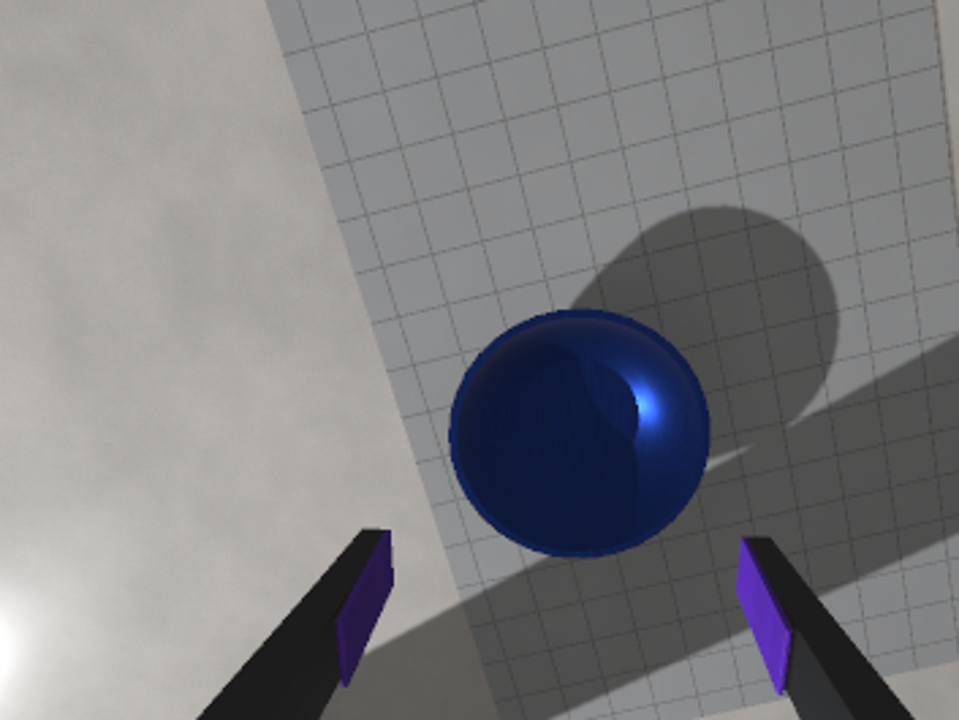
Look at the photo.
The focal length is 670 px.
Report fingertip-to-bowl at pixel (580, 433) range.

12.7cm

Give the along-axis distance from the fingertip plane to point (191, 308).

13.1cm

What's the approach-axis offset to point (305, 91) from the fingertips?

13.4cm

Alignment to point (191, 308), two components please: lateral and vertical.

Left 14.2cm and up 2.9cm

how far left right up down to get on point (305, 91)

Left 9.2cm and up 10.4cm

